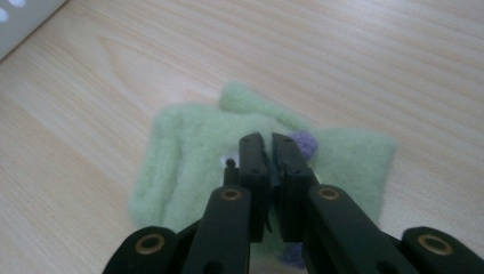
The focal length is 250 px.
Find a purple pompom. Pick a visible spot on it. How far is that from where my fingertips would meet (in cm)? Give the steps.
Where the fingertips would meet: at (261, 151), depth ≈ 11.2 cm
Purple pompom: at (305, 139), depth ≈ 11.2 cm
Ahead = object depth − fingertip depth = 11.2 − 11.2 = 0.0 cm
Right of the fingertips ≈ 2.0 cm
Down from the fingertips ≈ -0.5 cm
Distance = √(ahead² + right² + down²) = √(0.0² + 2.0² + (-0.5)²) = 2.1 cm
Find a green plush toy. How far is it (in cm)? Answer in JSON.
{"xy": [196, 131], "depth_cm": 12.7}
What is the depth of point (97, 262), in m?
0.125
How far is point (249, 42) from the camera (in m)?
0.163
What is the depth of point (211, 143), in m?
0.118
